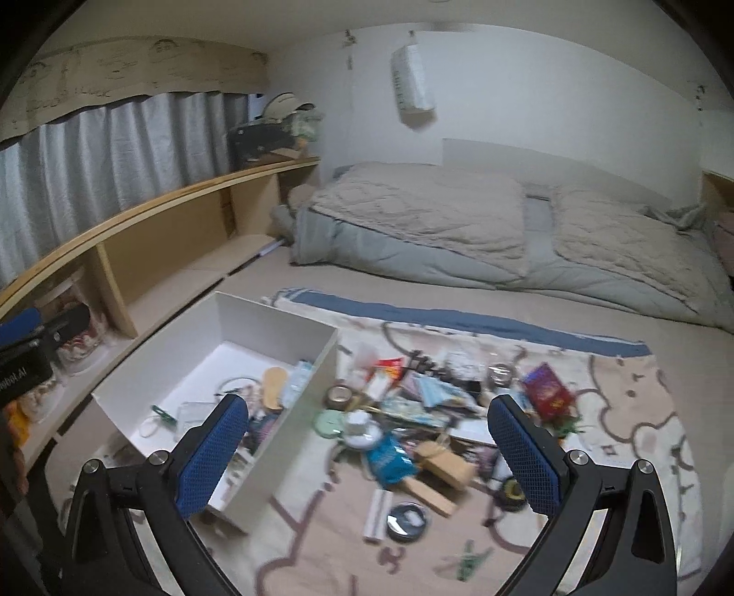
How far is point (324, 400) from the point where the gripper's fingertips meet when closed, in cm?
31.9

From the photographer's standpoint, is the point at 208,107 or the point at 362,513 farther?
the point at 208,107

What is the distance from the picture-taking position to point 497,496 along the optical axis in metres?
0.28

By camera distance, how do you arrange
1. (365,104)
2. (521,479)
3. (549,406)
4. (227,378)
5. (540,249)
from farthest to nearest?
1. (365,104)
2. (540,249)
3. (227,378)
4. (549,406)
5. (521,479)

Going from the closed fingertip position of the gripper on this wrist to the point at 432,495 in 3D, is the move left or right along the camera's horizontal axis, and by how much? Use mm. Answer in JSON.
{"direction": "right", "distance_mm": 76}

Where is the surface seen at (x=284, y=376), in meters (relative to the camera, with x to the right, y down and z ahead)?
(-0.140, 0.101, 0.447)

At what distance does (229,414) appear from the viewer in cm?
8.9

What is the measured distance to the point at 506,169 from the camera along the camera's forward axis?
93.6 cm

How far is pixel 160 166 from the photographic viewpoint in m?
0.68

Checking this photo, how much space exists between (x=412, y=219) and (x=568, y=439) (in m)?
0.70

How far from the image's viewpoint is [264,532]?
0.812ft

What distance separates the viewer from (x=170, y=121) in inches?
25.29

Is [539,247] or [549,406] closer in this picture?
[549,406]

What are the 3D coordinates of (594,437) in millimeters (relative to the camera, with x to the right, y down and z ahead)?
(364, 198, 318)

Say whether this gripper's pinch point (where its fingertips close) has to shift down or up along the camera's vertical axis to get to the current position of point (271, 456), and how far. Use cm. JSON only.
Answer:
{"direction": "down", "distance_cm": 11.8}

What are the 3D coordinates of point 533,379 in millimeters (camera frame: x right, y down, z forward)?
(264, 103, 391)

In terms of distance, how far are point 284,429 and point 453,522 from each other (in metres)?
0.23

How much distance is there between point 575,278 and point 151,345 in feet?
3.37

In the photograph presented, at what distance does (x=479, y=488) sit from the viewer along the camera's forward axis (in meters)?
0.29

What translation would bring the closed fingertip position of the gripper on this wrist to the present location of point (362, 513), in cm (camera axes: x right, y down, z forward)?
(-0.9, 20.0, 14.8)

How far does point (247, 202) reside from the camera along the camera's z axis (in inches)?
39.59

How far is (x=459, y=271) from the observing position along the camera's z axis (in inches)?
30.28

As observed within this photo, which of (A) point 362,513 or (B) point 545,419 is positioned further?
(B) point 545,419

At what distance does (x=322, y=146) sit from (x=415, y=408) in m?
1.23

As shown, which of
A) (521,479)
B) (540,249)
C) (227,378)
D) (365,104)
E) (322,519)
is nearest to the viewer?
(521,479)

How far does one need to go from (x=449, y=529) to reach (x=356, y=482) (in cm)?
13.4

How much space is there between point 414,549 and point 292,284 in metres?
0.69
